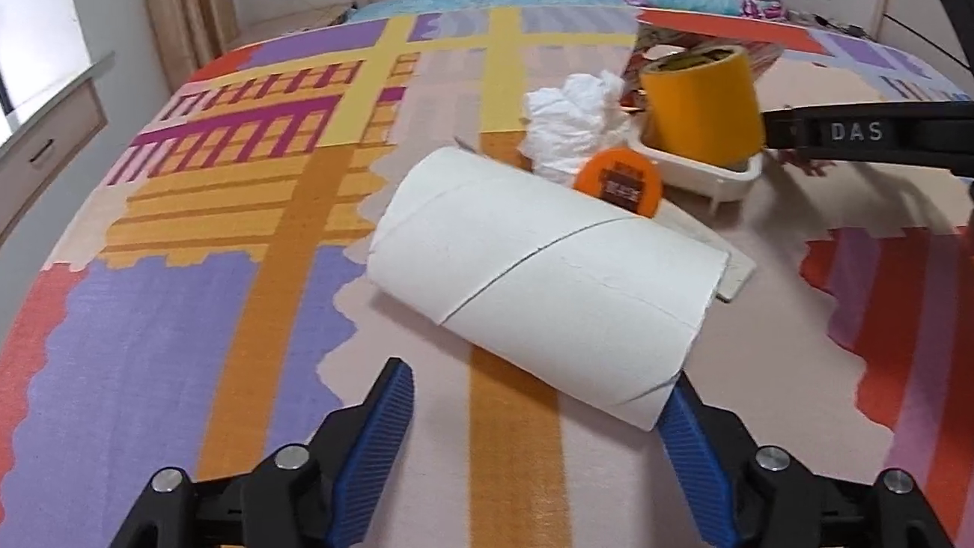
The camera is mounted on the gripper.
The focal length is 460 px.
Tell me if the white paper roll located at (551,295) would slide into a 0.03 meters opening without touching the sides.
No.
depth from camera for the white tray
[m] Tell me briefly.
Maybe 0.161 meters.
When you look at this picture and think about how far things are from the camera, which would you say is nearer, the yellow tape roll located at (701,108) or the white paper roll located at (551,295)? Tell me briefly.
Going with the white paper roll.
